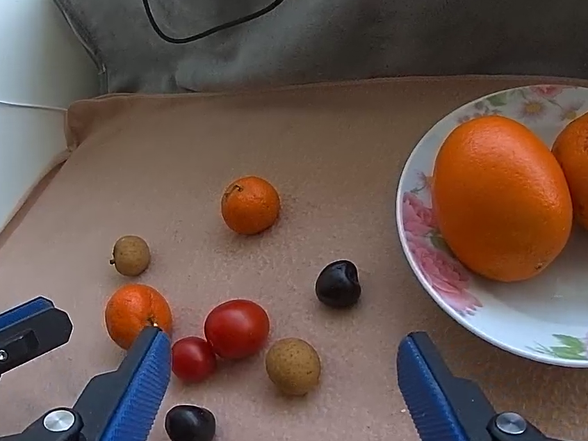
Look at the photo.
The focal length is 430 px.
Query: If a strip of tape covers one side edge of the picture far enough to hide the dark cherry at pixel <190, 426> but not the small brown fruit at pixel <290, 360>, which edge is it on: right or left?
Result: Left
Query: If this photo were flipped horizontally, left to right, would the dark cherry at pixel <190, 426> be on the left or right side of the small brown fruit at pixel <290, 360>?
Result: Right
